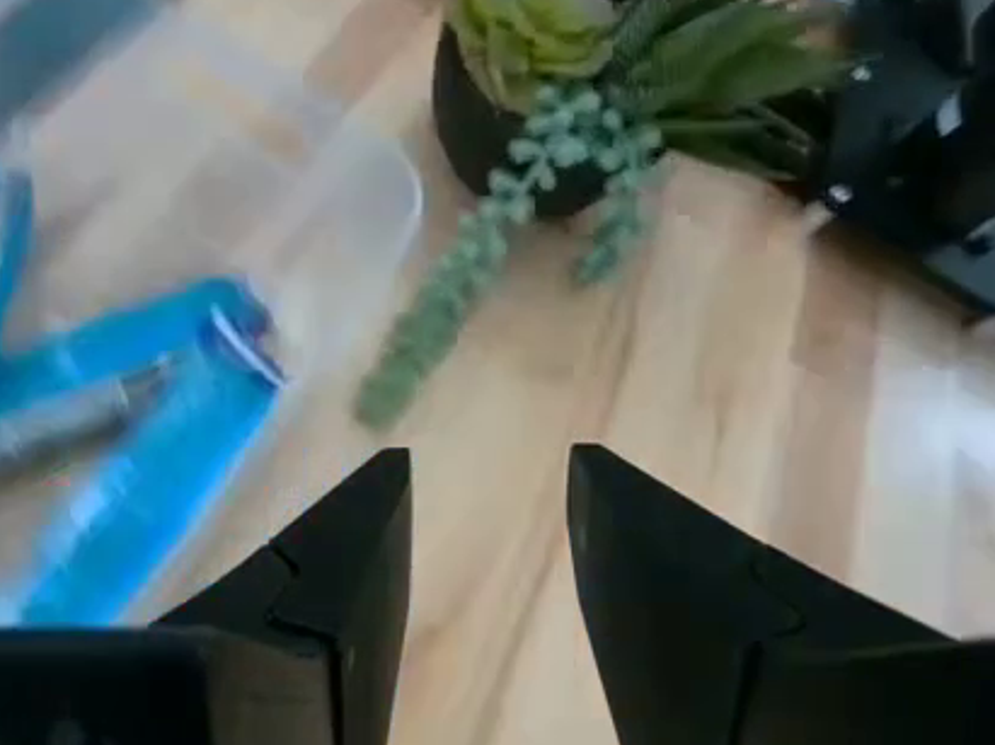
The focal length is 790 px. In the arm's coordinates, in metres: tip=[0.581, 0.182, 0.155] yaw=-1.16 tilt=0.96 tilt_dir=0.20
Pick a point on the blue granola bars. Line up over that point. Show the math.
Blue granola bars: at (35, 424)
Spot straight below the gripper: (317, 677)
Offset right in the image ≈ -0.089 m
Offset up in the image ≈ 0.057 m
Image right, in the arm's axes = (cos(yaw), sin(yaw)) = (cos(-1.16), sin(-1.16)) = (0.399, -0.917)
Image up, in the arm's axes = (-sin(yaw), cos(yaw)) = (0.917, 0.399)
Move = offset right * image right + offset up * image up = -0.089 * (0.399, -0.917) + 0.057 * (0.917, 0.399) = (0.017, 0.104) m
New position = tip + move = (0.581, 0.182) + (0.017, 0.104) = (0.598, 0.286) m
Length of the move = sqrt(0.017^2 + 0.104^2) = 0.105 m
Already lined up (within 0.02 m)? 0.105 >= 0.02, so no
